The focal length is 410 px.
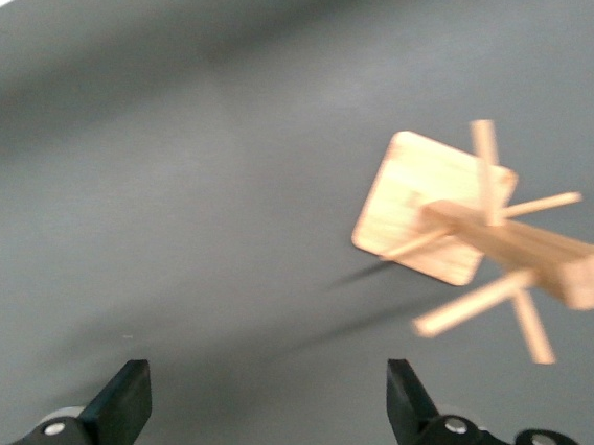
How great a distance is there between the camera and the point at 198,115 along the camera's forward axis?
0.544 m

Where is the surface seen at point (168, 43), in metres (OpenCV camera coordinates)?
(-0.170, -0.238, 0.536)

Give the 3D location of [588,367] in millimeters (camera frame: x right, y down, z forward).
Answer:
(390, 194, 543)

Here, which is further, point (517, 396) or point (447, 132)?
point (517, 396)

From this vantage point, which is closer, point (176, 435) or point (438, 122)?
point (438, 122)

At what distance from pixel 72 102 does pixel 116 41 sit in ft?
0.346

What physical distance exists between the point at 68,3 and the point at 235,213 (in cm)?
36.3

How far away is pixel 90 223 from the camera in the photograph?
0.576 meters

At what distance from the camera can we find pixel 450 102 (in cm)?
51.5

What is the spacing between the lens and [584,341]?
539 mm

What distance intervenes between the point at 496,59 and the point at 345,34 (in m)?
0.188

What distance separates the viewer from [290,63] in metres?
0.526

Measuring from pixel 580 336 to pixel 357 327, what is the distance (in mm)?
295

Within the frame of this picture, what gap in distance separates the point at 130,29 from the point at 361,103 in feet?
1.063

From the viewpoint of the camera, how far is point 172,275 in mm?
576

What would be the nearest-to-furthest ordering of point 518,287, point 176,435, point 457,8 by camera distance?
1. point 518,287
2. point 457,8
3. point 176,435

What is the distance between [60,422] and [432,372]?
0.544 metres

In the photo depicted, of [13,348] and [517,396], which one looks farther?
[13,348]

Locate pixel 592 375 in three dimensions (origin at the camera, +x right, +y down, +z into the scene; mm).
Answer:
(397, 206, 544)

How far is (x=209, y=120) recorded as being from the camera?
0.544 m

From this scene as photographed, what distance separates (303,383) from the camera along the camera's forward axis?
1.901 ft

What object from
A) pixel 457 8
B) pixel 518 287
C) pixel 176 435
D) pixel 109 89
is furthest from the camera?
pixel 176 435

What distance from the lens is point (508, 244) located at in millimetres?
269
